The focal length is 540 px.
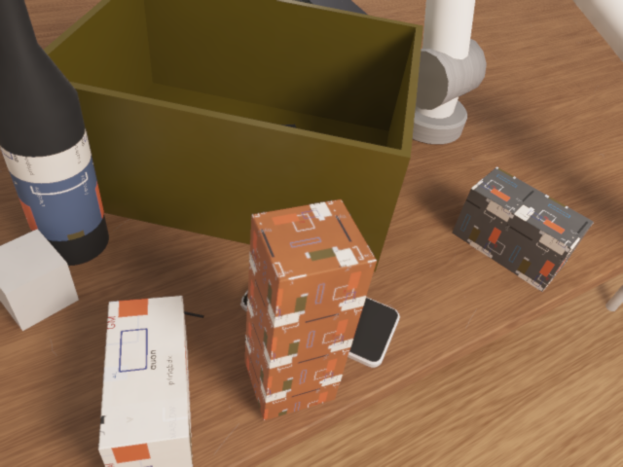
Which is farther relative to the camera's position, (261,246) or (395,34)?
(395,34)

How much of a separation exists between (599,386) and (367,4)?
106.8 centimetres

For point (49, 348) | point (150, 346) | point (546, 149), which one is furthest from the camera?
point (546, 149)

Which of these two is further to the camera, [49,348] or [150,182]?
[150,182]

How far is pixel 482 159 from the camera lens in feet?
2.689

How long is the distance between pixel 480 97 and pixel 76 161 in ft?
2.290

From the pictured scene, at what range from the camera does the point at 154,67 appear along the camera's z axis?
83.7 centimetres

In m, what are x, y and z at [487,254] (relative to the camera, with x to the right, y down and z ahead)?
(0.219, 0.026, 0.674)

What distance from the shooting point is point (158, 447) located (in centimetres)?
40.2

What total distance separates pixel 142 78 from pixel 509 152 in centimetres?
57.4

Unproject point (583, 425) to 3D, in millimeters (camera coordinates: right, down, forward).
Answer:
(632, 447, 1256)

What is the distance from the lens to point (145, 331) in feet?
1.500

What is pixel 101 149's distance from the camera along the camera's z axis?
582mm

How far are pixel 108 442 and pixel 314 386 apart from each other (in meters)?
0.176

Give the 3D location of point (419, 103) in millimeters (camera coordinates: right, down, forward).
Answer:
(159, -193, 801)

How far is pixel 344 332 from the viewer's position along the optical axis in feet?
1.407

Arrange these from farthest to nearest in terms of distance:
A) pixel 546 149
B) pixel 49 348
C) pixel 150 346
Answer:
pixel 546 149, pixel 49 348, pixel 150 346

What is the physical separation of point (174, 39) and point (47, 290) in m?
0.442

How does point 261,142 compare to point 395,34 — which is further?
point 395,34

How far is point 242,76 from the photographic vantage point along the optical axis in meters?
0.819

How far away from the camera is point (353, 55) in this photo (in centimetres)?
76.3

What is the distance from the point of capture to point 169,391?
0.422 metres

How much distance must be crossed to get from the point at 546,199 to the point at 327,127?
33.7 centimetres
